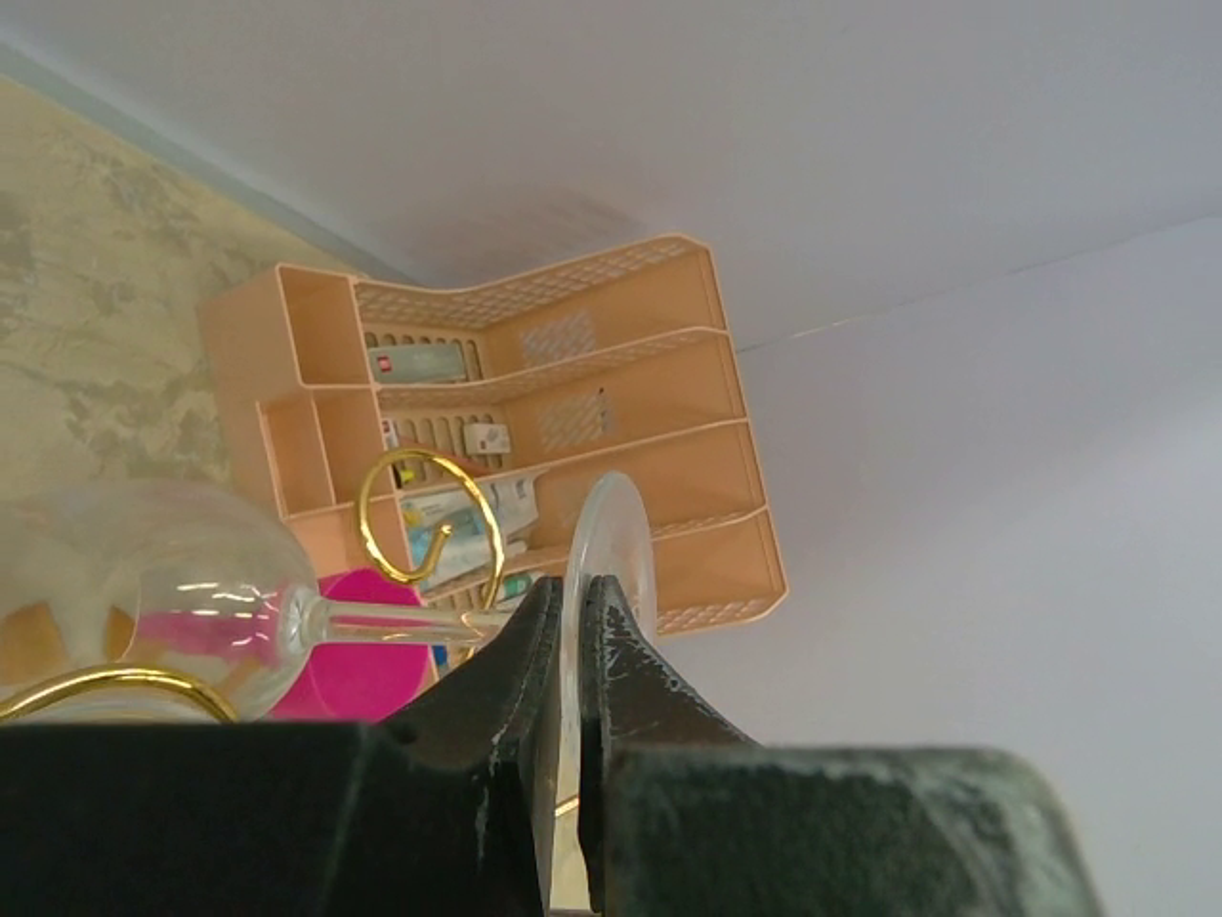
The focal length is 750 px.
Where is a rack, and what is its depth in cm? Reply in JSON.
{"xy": [583, 402], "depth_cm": 74.4}
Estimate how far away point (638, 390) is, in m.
0.715
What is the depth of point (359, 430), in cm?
53.2
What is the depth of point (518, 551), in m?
0.756
